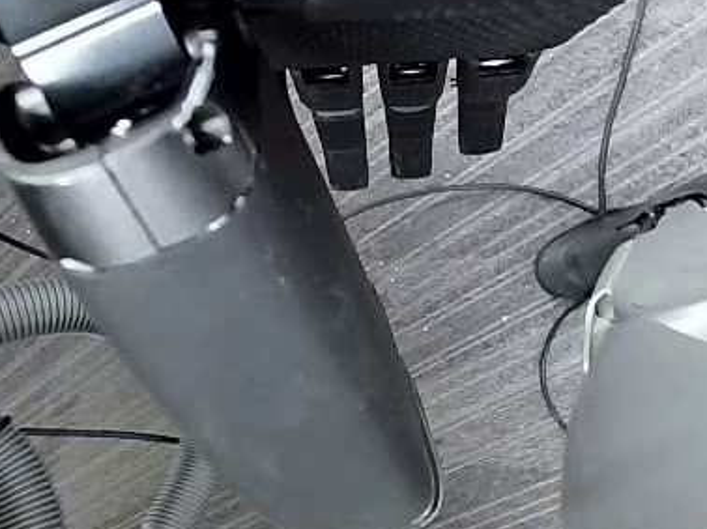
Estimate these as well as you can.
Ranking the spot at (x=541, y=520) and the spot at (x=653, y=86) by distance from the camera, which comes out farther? spot at (x=541, y=520)
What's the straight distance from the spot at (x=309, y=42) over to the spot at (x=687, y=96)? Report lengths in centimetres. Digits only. 60.3
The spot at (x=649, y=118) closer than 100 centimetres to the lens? yes
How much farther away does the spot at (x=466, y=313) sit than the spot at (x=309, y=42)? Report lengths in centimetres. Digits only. 59.2
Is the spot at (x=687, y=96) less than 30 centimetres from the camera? no
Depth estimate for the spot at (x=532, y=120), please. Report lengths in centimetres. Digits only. 61.4
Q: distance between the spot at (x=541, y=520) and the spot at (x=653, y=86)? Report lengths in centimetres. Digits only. 49.3
